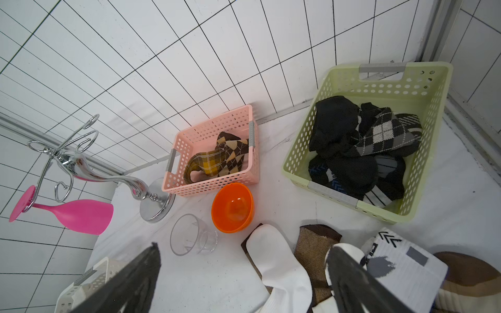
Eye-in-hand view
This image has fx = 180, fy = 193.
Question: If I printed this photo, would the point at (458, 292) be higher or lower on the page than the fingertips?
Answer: In the photo, the point at (458, 292) appears lower than the fingertips.

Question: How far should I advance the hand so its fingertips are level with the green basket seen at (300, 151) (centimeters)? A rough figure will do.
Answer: Something like 31 centimeters.

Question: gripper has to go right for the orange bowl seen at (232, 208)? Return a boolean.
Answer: false

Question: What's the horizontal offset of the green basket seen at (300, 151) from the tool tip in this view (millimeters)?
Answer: About 131 millimeters right.

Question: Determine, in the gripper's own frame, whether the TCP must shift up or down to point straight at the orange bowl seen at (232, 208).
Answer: You'd move down.

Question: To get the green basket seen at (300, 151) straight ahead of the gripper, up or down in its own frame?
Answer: Shift down.

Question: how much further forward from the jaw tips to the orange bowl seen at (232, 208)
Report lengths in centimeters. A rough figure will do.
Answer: 28 centimeters.

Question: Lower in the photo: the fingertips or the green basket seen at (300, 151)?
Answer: The fingertips are lower in the photo.

